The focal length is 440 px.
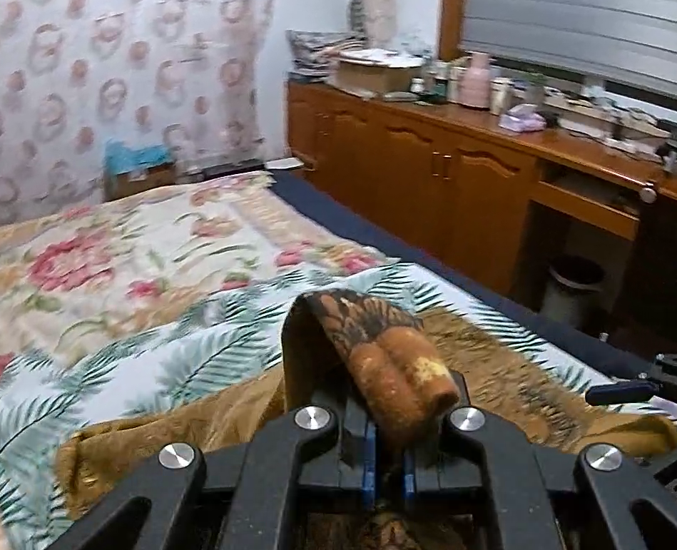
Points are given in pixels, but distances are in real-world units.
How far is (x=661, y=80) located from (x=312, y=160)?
65.77 inches

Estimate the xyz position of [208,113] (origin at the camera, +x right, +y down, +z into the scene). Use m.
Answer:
(-0.643, -0.756, 1.966)

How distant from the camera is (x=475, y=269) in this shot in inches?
63.04

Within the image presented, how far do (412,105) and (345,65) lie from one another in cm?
39.5

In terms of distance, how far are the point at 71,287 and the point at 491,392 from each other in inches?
36.05

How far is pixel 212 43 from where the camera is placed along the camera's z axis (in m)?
1.810

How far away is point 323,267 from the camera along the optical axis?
103.3cm

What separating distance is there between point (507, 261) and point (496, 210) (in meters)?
0.187

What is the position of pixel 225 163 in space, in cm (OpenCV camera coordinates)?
(-57.7, -54.6, 211.4)

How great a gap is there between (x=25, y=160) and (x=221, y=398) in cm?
181.5

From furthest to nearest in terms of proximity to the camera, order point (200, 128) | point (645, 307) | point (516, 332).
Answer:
point (200, 128) → point (645, 307) → point (516, 332)

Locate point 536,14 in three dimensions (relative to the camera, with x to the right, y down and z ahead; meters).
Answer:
(0.794, -1.057, 1.439)

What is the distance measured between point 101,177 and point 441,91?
159.5 cm

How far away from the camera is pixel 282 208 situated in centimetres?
131.7

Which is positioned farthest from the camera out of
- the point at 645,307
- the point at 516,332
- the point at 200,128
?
the point at 200,128

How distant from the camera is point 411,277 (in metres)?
0.539

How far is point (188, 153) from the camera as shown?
6.535ft

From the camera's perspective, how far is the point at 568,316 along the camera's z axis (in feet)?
4.851

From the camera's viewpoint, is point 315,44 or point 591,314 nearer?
point 591,314

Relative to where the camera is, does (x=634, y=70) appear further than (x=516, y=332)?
Yes

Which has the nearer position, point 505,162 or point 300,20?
point 505,162

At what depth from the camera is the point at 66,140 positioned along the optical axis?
161.4 cm

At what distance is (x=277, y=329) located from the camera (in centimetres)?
45.0
